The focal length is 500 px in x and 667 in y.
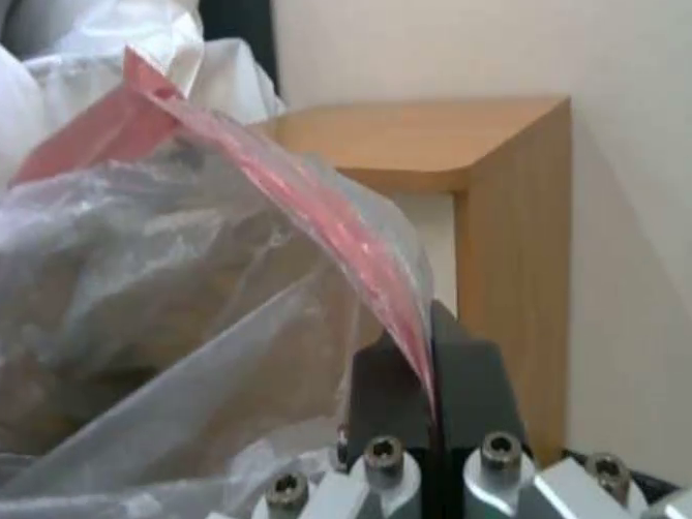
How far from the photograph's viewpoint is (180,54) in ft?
2.239

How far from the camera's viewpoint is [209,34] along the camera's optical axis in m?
0.819

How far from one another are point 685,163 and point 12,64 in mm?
708

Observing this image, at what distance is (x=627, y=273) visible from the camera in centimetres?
60.2

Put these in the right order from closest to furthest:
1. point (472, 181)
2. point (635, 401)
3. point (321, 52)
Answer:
point (472, 181) → point (635, 401) → point (321, 52)

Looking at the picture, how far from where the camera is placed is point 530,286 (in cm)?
51.1

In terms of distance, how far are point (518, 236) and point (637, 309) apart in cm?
25.6

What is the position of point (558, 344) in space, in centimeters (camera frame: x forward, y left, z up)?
(63.1, -27.6, -8.3)

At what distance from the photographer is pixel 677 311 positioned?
0.576 meters

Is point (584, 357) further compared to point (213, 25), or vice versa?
point (213, 25)

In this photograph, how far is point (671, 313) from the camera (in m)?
0.580

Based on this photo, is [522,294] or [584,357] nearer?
[522,294]

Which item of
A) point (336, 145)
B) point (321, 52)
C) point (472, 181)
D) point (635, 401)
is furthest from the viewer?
point (321, 52)

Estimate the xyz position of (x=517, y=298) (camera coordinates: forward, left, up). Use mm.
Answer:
(480, -168, -29)

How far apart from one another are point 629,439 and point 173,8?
0.764 metres

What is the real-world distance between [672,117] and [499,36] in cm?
21.7

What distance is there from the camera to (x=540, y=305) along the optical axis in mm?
549

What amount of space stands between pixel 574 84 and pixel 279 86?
0.482 m

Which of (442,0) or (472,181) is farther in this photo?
(442,0)

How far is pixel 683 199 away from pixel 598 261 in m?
0.111

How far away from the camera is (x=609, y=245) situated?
1.992 ft

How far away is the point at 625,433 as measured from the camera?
2.133 feet

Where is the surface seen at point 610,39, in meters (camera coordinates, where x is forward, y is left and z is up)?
(0.558, -0.304, 0.189)
